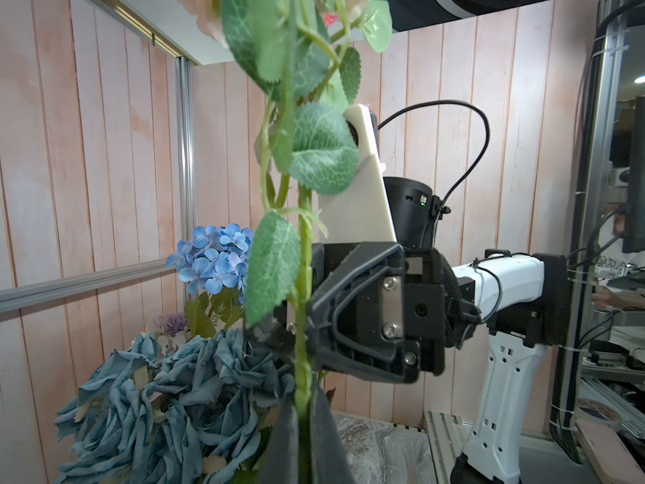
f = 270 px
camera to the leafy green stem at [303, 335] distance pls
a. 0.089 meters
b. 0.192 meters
a.

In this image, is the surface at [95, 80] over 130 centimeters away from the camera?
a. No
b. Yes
a.

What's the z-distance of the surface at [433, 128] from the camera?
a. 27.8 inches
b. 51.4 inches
a.

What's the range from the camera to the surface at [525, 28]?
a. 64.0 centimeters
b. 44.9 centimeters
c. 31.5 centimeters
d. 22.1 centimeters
a.

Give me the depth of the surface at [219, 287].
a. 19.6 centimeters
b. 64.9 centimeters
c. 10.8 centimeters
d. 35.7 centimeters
d.

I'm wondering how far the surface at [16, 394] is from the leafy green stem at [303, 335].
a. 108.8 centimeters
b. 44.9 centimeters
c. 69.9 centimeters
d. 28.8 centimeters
c.

